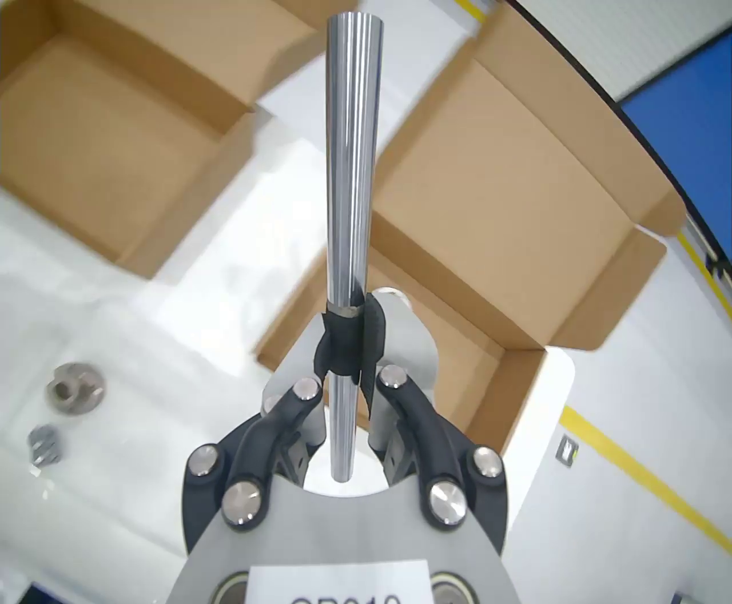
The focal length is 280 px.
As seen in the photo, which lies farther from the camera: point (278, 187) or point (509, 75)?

point (278, 187)

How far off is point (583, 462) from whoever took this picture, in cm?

around 109.7cm

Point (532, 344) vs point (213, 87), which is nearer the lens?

point (213, 87)

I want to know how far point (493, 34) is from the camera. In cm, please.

around 26.2cm

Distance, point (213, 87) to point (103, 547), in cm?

around 51.5cm

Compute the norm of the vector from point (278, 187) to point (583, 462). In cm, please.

around 149.3cm

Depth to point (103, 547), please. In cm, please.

around 26.8cm

